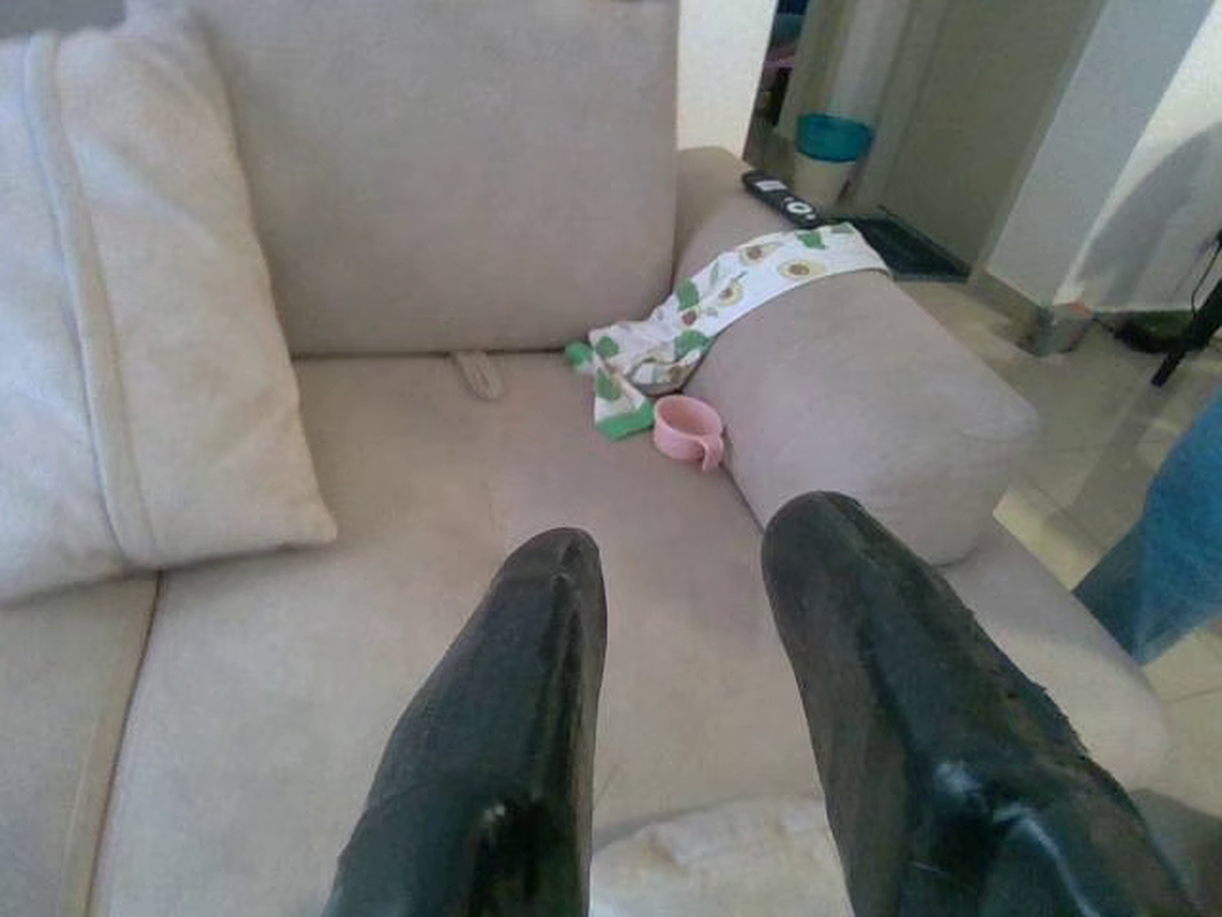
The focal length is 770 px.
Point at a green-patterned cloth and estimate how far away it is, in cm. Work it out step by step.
Position in the image: (736, 295)
Edges: (594, 395), (857, 233)
Size in pixels = √((857 − 594)² + (395 − 233)²) = 309 px
Actual size ≈ 37.0 cm
Depth = focal length × actual size ÷ size in pixels = 770 × 37.0 ÷ 309 = 92.2 cm
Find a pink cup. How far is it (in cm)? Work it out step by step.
Position in the image: (686, 430)
Edges: (653, 433), (724, 433)
Size in pixels = 724 − 653 = 71 px
Actual size ≈ 7.6 cm
Depth = focal length × actual size ÷ size in pixels = 770 × 7.6 ÷ 71 = 82.4 cm
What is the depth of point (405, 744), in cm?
6.2
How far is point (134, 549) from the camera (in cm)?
56.9
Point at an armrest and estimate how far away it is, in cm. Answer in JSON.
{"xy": [860, 383], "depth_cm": 72.7}
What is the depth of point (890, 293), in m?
0.847
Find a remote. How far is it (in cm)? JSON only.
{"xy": [781, 188], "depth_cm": 99.3}
